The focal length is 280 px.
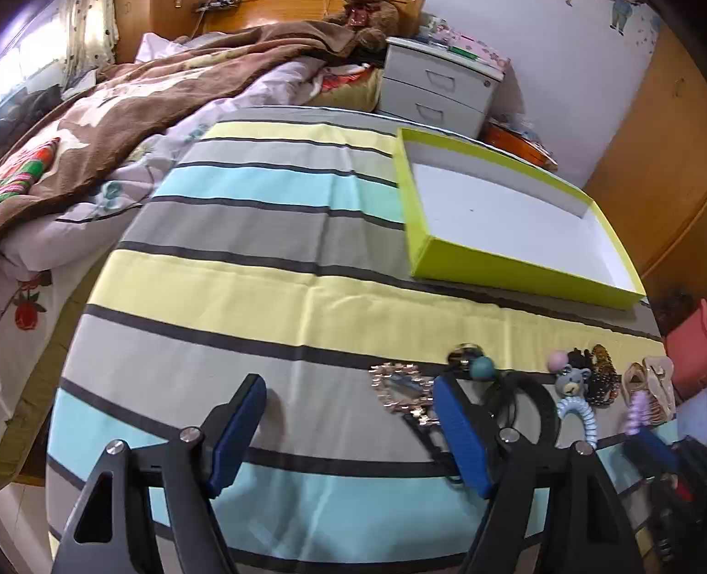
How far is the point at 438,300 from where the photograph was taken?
0.16 metres

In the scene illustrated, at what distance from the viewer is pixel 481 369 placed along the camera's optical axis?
123 mm

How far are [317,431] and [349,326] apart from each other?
55 millimetres

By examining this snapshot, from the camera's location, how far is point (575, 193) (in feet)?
0.84

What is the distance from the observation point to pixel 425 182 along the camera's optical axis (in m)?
0.23

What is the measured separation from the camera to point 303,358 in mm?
130

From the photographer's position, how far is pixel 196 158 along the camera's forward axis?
0.705ft

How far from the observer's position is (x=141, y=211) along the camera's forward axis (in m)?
0.17

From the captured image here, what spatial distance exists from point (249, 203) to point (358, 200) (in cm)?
7.9

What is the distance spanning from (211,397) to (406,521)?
107mm

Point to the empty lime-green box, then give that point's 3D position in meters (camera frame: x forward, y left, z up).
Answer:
(513, 218), at (0.227, -0.149, 0.066)

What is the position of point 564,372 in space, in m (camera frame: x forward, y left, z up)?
(0.133, -0.131, -0.050)

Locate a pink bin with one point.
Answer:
(692, 350)

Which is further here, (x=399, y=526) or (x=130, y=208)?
(x=130, y=208)

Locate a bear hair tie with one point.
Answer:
(572, 382)

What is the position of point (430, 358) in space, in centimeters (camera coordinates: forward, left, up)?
(14.0, -4.0, -3.7)

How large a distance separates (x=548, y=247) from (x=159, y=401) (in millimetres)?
312

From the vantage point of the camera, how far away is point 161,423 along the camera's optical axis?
9.8 cm

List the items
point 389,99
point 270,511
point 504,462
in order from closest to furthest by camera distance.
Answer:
point 504,462 → point 270,511 → point 389,99

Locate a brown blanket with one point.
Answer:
(123, 117)

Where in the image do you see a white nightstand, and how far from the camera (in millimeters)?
[440, 89], 748 millimeters

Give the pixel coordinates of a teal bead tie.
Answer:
[483,366]

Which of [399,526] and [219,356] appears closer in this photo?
[399,526]
